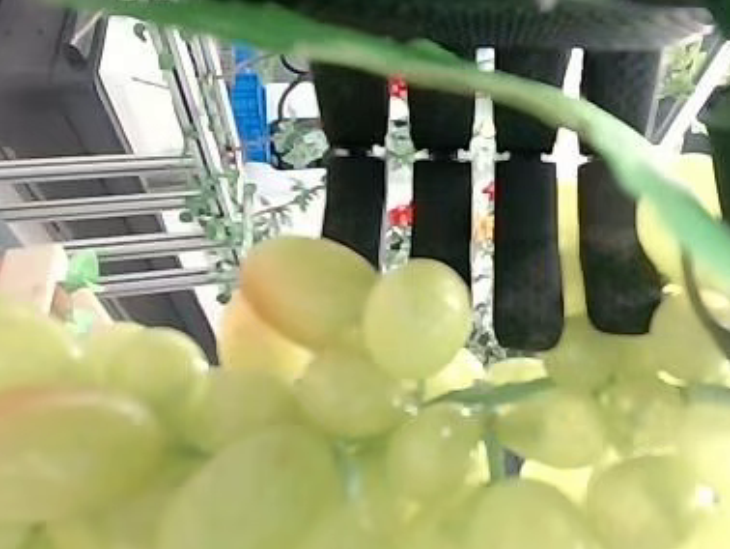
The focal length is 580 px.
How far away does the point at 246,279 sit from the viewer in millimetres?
101

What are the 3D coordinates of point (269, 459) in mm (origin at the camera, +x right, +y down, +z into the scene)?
(-13, 25, 87)

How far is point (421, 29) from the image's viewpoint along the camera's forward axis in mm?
70

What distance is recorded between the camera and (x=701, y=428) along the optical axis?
83 mm

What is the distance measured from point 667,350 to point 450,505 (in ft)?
0.137

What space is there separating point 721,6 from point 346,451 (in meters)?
0.077

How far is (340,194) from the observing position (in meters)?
0.113

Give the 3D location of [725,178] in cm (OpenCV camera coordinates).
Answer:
(4.4, -1.2, 6.5)

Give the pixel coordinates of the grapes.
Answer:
(350,499)

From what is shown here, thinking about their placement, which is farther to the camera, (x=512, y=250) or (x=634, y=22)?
(x=512, y=250)

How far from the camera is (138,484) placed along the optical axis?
0.089 meters

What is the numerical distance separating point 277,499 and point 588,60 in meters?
0.076

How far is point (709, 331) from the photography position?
81mm

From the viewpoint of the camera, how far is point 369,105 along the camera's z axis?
102 millimetres

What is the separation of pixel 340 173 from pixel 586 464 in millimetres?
68

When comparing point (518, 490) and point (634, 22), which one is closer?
point (634, 22)

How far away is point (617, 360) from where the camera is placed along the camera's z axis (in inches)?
3.68
